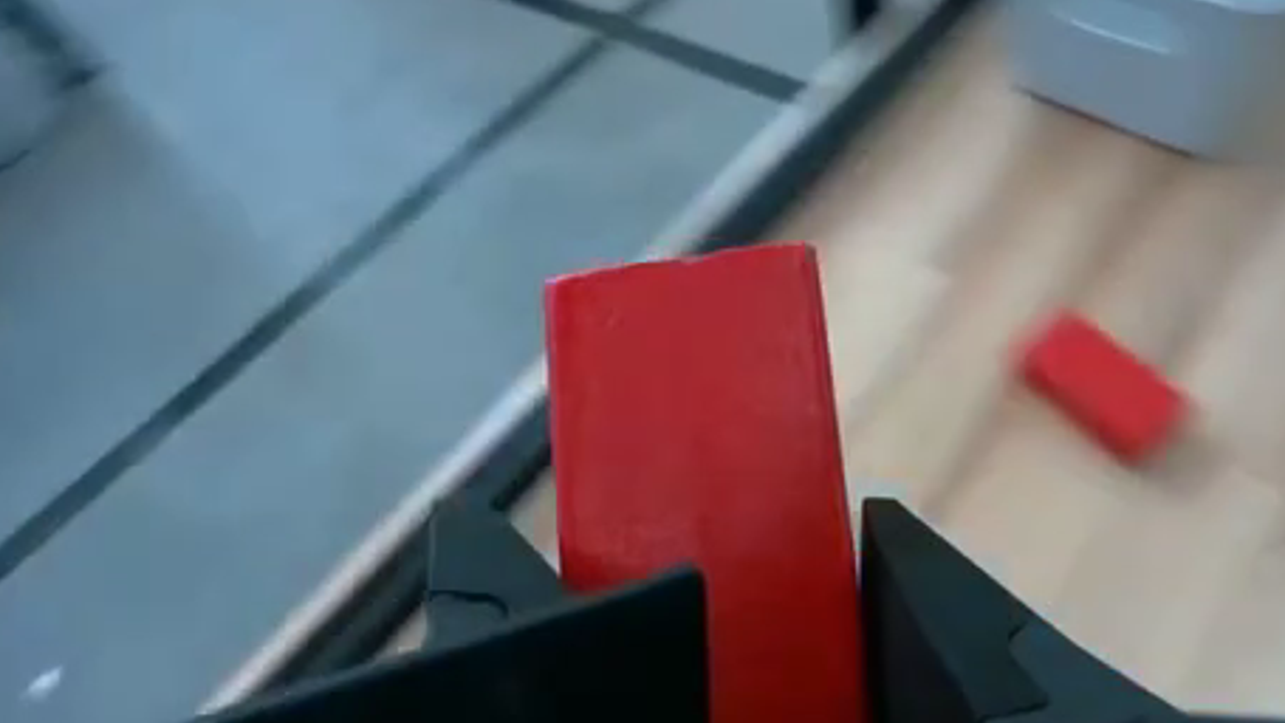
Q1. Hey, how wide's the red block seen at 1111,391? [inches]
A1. 1.3 inches

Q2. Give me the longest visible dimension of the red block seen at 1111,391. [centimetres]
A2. 5.9 centimetres

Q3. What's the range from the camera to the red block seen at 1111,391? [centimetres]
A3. 32.9 centimetres

